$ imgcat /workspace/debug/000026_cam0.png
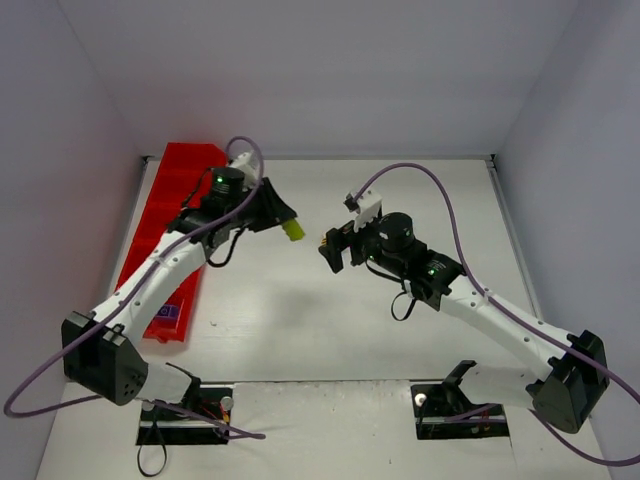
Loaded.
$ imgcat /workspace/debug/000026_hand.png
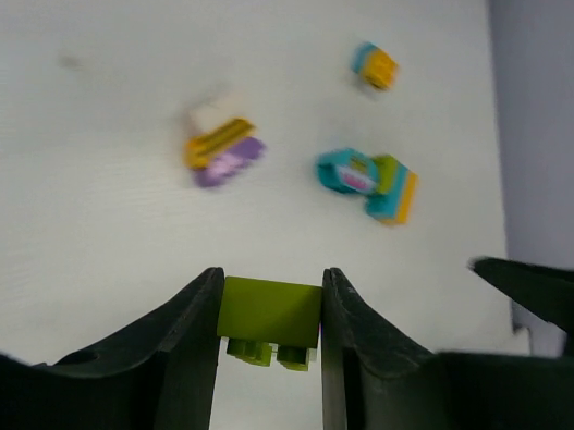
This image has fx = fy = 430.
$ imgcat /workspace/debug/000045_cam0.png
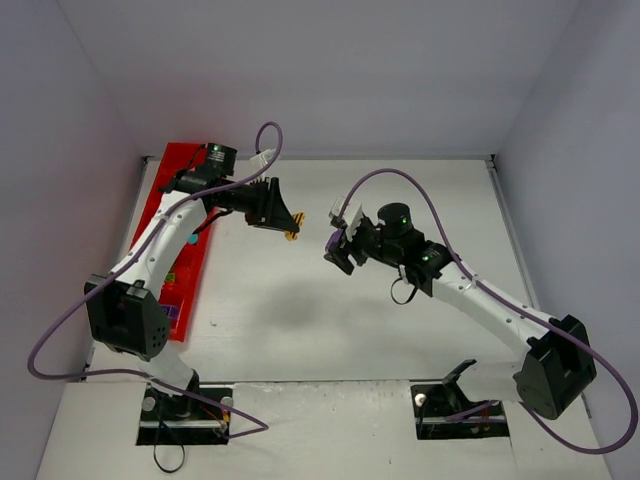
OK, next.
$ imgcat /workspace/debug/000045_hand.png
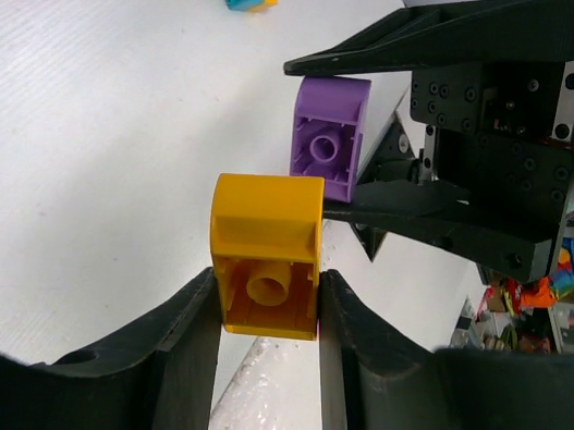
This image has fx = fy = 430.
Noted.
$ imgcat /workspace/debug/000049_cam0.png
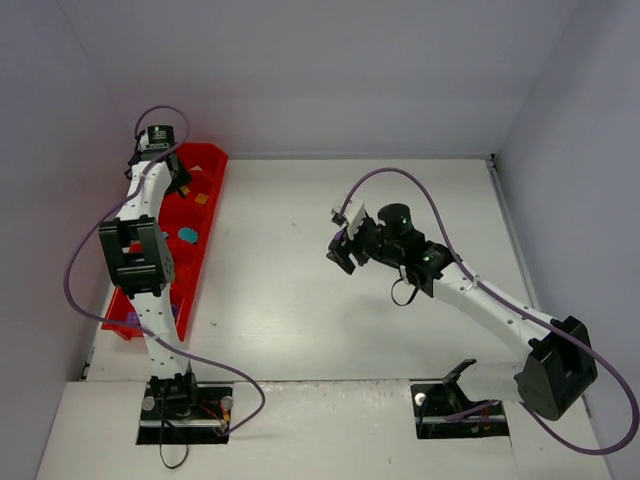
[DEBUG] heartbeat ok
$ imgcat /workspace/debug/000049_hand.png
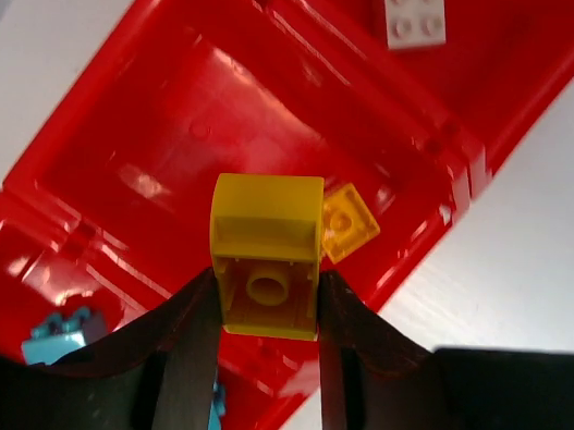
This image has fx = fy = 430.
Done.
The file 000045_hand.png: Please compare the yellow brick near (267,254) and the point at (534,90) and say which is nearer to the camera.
The yellow brick near (267,254)
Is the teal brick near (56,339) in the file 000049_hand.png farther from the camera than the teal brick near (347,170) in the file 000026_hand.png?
No
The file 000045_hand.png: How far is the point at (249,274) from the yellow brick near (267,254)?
Approx. 1.5 centimetres
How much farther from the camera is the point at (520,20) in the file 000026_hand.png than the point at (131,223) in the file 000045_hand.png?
30.4 centimetres
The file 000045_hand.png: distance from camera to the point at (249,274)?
Approx. 13.3 centimetres
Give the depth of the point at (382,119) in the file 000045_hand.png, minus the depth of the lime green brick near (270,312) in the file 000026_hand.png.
51.5 centimetres
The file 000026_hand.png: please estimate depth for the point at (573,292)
Approx. 21.0 centimetres
